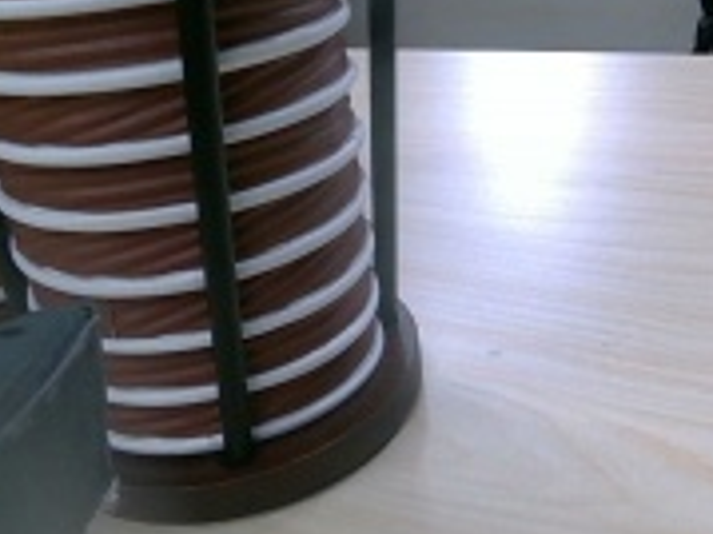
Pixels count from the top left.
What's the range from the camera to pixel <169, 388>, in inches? About 7.6 in.
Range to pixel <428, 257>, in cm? 30.8 cm or so.
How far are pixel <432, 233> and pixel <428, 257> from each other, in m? They're about 0.018 m apart.
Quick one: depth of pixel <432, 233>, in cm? 32.3 cm.
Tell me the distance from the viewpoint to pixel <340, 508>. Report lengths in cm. 19.9 cm.
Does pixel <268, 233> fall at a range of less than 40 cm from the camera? Yes
